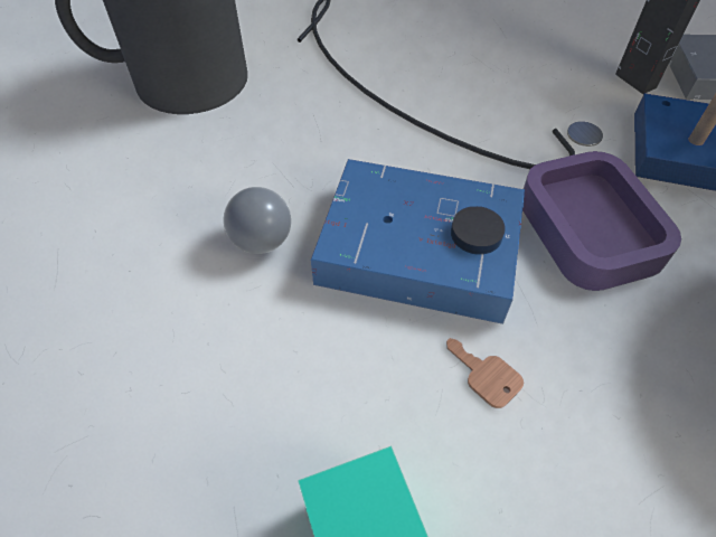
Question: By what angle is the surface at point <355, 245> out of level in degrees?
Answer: 0

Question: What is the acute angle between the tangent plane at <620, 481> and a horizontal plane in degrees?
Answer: 0

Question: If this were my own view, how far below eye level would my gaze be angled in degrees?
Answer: 54

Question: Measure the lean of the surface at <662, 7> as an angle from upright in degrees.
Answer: 0

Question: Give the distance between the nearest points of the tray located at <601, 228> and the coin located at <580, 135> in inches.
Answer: 1

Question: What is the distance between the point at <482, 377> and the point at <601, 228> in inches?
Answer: 5

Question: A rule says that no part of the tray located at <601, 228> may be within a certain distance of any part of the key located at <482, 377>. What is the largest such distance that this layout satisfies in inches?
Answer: 3

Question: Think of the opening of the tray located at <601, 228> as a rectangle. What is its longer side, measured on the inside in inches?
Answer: 3

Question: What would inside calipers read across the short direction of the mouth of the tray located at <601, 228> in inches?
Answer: 2

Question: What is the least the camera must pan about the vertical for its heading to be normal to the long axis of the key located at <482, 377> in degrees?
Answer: 47

